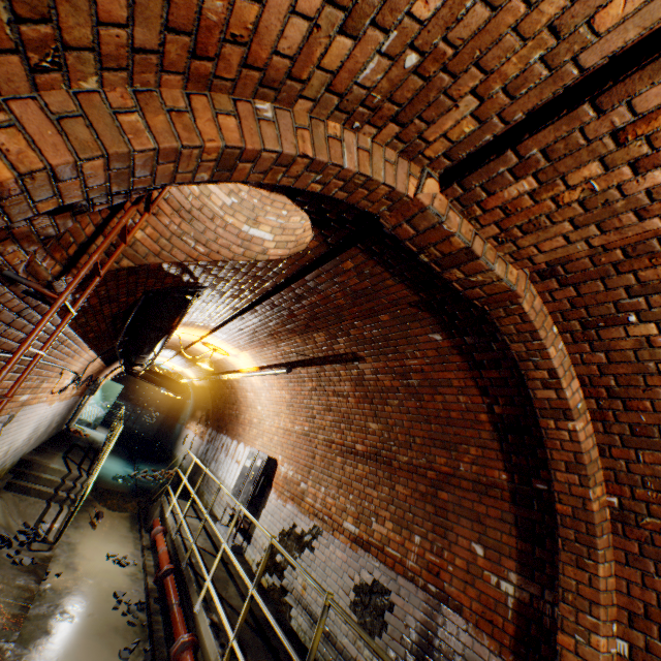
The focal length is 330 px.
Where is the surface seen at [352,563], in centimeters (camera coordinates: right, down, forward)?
(30, 315, 447)

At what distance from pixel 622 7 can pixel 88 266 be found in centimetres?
271

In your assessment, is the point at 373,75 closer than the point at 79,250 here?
Yes

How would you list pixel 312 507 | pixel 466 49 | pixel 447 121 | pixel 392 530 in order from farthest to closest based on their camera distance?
pixel 312 507
pixel 392 530
pixel 447 121
pixel 466 49

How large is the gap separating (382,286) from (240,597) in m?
5.18

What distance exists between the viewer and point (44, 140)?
1.01m

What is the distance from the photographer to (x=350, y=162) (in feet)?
5.41

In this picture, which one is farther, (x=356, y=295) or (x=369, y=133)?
(x=356, y=295)

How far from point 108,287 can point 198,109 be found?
257 centimetres

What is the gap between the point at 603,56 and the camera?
1.25 metres

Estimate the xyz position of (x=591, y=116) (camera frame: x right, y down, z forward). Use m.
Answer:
(1.06, -0.87, 1.34)

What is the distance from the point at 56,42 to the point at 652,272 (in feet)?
9.27

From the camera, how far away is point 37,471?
23.8ft

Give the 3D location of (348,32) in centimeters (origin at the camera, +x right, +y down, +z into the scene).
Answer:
(6, -107, 119)

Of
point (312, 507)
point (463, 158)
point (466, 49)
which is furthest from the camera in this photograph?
point (312, 507)

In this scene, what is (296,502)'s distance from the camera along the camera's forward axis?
618cm

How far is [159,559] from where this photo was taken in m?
6.57

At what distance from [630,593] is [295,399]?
550 centimetres

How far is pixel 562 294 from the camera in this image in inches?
90.9

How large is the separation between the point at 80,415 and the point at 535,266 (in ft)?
52.5

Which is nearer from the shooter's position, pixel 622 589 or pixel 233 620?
pixel 622 589

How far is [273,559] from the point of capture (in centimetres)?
588

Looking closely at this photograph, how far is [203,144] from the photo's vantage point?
127 cm
